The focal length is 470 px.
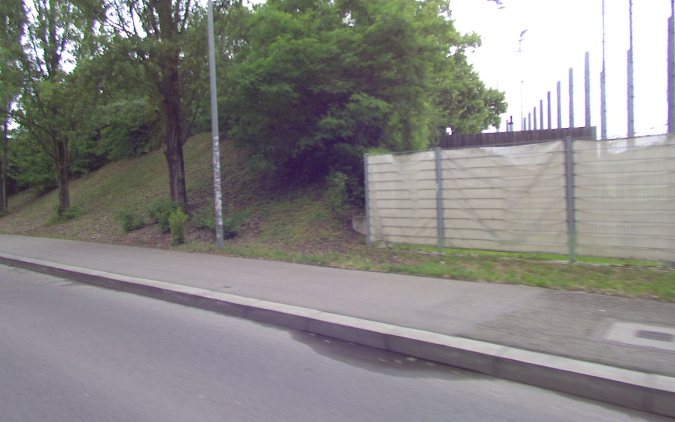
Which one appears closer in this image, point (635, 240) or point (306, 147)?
point (635, 240)

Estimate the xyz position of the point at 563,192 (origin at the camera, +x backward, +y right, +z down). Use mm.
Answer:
(-8594, 4014, -322)

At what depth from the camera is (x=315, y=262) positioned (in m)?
9.22

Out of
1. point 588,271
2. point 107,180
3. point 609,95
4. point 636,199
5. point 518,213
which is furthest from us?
point 107,180

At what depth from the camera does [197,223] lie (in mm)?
15295

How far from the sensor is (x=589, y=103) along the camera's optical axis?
1622 centimetres

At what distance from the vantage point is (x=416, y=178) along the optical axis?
1035cm

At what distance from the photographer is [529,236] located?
9.03 m

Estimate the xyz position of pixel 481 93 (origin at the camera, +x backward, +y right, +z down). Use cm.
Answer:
(-3088, 927, -738)

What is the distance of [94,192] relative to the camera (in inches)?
998

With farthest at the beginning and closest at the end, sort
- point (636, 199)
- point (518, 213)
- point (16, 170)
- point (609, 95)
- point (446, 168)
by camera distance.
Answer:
point (16, 170), point (609, 95), point (446, 168), point (518, 213), point (636, 199)

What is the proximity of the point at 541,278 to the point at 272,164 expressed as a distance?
9496mm

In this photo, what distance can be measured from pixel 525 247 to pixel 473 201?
1.28 metres

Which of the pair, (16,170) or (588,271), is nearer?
(588,271)

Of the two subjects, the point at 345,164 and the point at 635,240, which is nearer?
the point at 635,240

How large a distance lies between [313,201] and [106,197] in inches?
557

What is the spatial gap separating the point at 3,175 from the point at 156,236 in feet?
66.4

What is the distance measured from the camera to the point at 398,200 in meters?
10.6

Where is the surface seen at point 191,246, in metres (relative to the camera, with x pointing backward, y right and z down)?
(-12.09, -3.76, 0.90)

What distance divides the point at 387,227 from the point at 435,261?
2278 millimetres

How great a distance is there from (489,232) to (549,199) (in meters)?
1.26

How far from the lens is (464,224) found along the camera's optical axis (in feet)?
31.9

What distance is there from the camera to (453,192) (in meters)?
9.82
